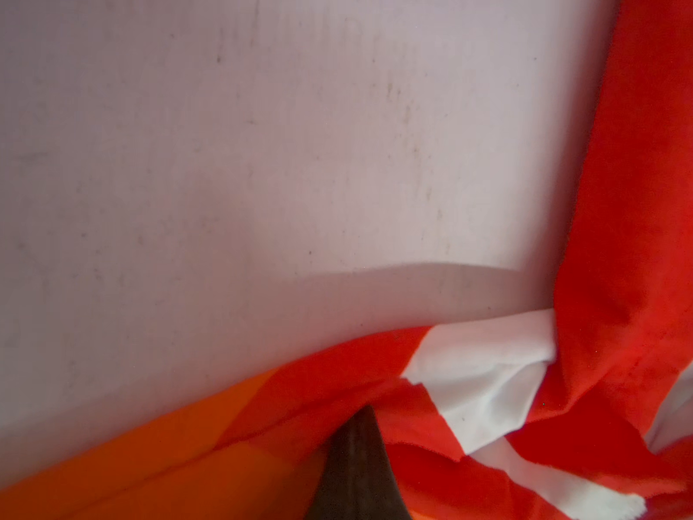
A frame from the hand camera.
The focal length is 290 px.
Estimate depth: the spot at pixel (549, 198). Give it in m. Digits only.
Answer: 0.111
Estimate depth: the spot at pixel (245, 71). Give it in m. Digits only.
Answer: 0.073
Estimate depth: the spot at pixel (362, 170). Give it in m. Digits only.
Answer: 0.086
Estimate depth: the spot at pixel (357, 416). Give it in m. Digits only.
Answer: 0.085
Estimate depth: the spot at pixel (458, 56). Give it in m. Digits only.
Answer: 0.091
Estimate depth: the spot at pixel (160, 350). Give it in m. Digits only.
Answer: 0.076
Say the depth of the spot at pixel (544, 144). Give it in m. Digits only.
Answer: 0.106
